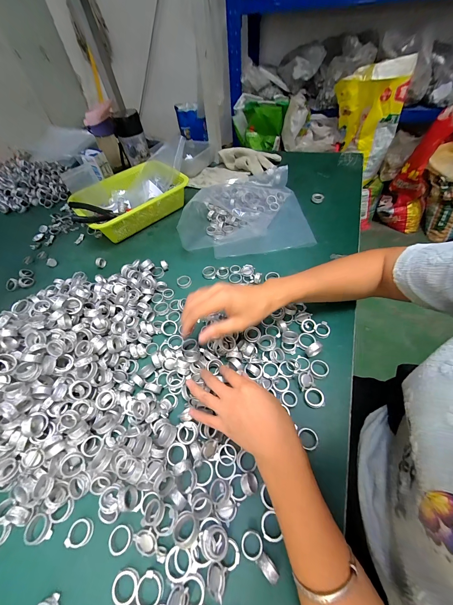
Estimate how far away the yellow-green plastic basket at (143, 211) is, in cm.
64.0
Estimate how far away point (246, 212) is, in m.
0.578
